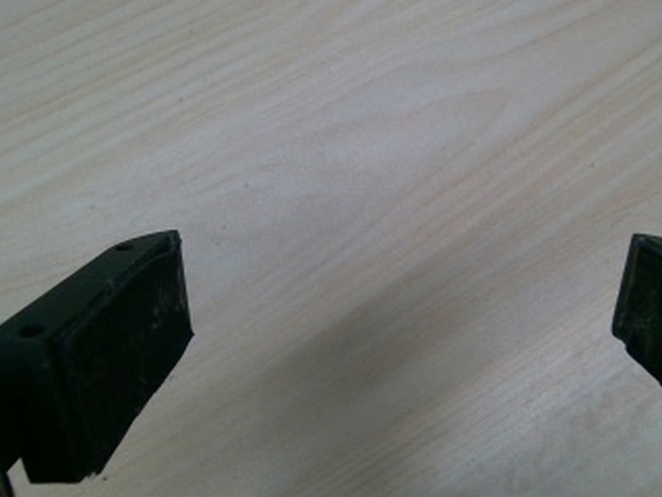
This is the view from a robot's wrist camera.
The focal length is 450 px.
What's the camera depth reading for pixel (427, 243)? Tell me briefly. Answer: Approximately 15 cm.
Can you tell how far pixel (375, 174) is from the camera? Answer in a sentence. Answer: It's roughly 16 cm from the lens.
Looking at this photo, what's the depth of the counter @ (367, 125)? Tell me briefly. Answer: About 16 cm from the camera.
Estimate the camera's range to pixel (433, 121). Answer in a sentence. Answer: The depth is 16 cm.
